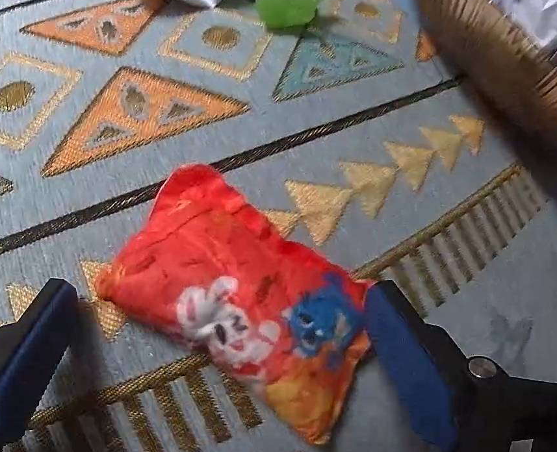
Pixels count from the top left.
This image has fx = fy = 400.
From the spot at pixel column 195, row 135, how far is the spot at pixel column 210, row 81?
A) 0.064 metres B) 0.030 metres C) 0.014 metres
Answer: B
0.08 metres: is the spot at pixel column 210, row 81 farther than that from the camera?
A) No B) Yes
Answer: B
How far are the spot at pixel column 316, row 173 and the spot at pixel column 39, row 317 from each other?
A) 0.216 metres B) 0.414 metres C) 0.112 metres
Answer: C
